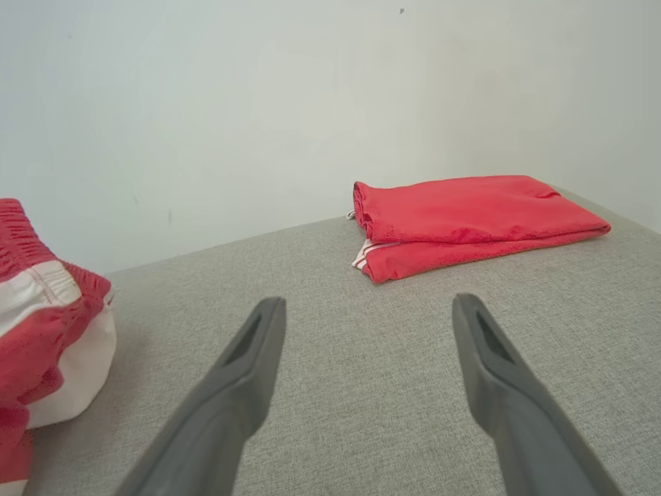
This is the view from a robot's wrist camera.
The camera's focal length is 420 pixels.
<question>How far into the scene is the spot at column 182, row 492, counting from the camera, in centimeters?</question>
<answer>6.0 cm.</answer>
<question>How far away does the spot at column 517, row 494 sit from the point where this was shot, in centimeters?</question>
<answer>6.3 cm.</answer>
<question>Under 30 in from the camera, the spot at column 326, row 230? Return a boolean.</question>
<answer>True</answer>
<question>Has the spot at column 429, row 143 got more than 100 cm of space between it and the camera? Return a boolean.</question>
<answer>False</answer>
